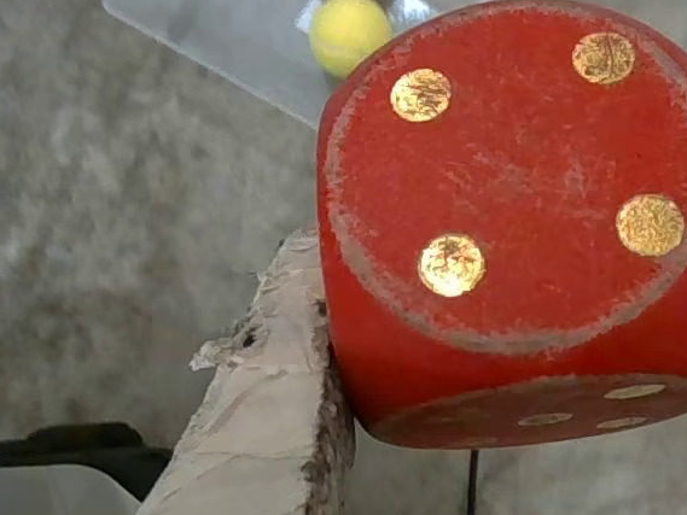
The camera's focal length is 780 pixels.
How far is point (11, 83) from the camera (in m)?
0.670
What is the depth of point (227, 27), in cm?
65.6
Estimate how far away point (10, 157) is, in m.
0.664
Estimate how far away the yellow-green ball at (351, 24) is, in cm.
60.1
